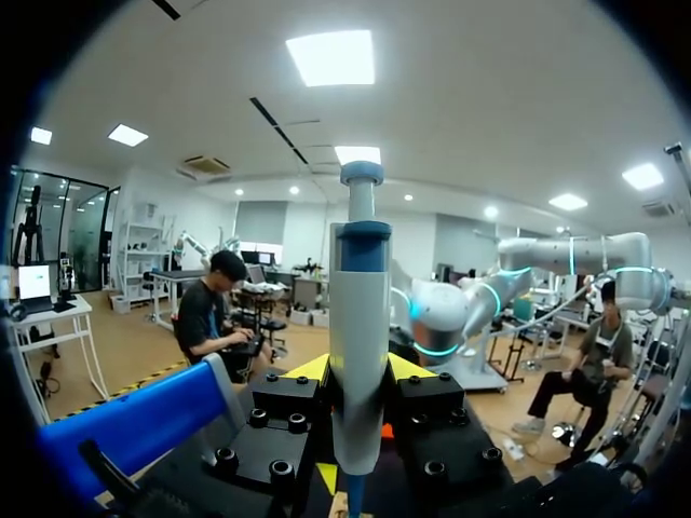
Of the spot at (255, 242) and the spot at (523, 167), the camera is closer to the spot at (523, 167).
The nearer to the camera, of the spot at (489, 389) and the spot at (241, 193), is the spot at (489, 389).
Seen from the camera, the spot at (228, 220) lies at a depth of 555 cm.
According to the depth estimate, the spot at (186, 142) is 217 cm from the camera.
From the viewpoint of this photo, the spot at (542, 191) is 264 cm away.
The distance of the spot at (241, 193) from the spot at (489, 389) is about 584 cm.
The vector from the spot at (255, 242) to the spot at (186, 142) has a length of 344 cm.
